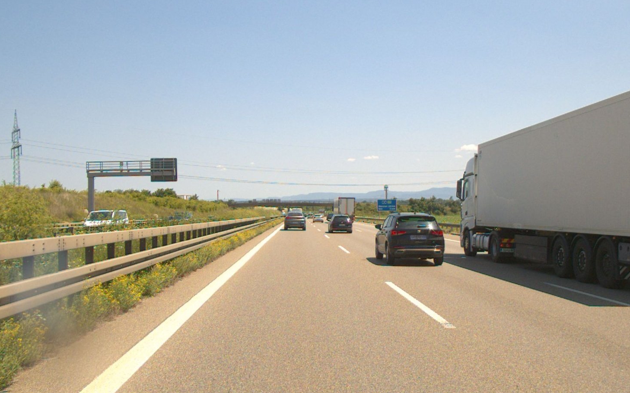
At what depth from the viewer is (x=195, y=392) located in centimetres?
612

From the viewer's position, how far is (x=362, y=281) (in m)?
16.7

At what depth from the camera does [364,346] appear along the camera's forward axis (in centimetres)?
828

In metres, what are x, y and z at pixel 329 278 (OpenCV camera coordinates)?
(0.34, 1.94, 17.15)

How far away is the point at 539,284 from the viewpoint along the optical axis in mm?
16503

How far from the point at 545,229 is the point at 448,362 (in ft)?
41.1

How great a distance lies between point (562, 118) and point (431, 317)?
9266mm

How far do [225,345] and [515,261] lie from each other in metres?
15.6

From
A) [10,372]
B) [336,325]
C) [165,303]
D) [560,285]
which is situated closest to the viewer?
[10,372]

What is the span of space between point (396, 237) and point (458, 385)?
1351cm

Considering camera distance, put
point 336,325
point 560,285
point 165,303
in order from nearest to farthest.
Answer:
point 336,325
point 165,303
point 560,285

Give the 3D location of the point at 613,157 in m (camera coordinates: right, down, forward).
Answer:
(6.45, -0.81, 15.14)

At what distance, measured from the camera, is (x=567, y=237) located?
19191mm

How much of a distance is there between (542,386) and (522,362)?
0.96 meters

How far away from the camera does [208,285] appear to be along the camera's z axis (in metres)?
15.3

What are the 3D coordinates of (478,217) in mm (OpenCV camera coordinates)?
(6071, 738, 25876)

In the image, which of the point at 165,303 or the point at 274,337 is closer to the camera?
the point at 274,337

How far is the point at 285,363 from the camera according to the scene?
7.32 m

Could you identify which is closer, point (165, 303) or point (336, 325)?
point (336, 325)

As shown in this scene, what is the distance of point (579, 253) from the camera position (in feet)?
56.2

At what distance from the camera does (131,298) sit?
1072 centimetres

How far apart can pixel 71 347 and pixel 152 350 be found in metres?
0.95

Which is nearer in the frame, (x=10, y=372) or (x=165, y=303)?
(x=10, y=372)
